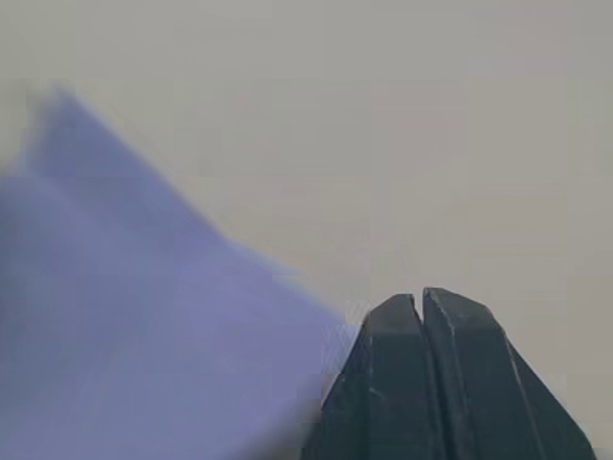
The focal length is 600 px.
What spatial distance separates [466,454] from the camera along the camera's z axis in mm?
60

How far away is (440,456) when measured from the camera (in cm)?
6.2

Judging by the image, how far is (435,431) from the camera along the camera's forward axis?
63mm

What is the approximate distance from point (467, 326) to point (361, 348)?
1.4cm

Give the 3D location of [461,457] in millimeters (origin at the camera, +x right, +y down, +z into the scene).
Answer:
(16, 23, 60)

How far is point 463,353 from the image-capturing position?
0.070 metres

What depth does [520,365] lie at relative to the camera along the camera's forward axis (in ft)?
0.227

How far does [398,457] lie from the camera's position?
0.060 m

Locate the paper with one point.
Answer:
[80, 388]

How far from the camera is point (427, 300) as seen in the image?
8.4 cm

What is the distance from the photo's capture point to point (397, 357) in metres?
0.070

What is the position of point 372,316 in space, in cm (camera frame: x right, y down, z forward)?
(0.9, 1.2, 8.1)
